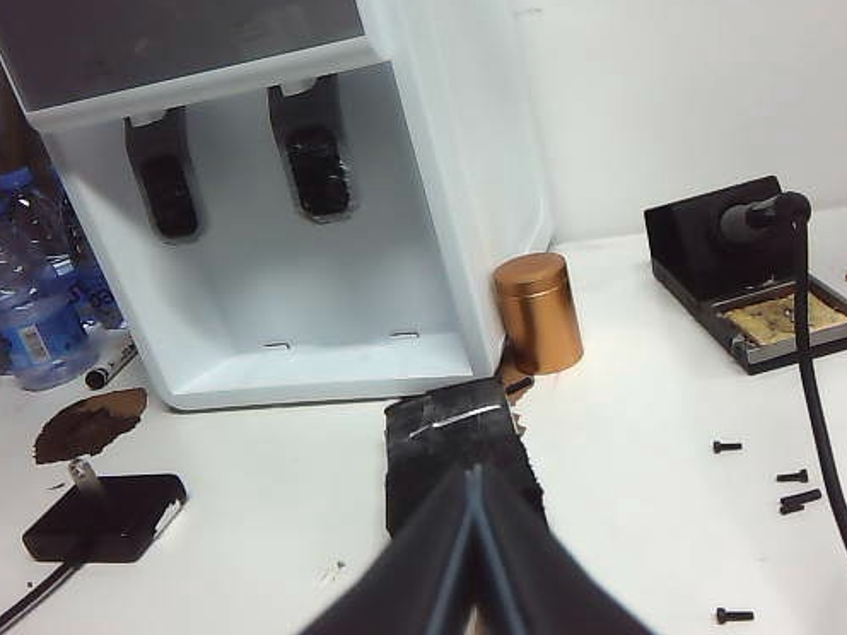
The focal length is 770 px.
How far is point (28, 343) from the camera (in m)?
0.640
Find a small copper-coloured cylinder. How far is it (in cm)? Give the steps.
Location: (530, 280)
Edge pixels: (525, 255), (550, 372)
Size in the image = √((550 − 525)² + (372 − 255)²) = 120 px
Real size ≈ 7.4 cm
Distance from the camera = focal length × real size / size in the image = 770 × 7.4 / 120 = 47.5 cm
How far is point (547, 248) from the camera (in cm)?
63.0
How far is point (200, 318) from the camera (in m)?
0.550
